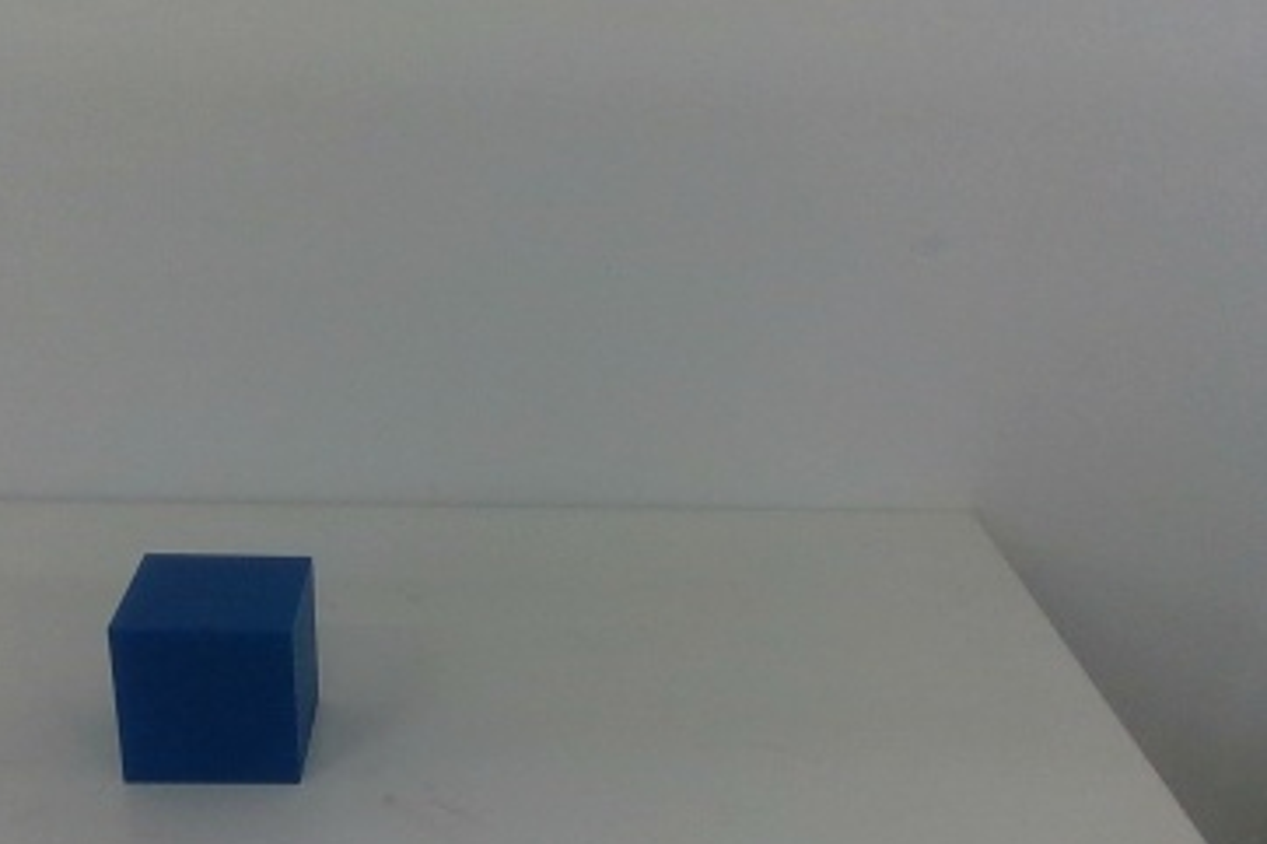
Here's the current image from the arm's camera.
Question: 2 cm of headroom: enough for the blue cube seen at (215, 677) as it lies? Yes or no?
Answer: No.

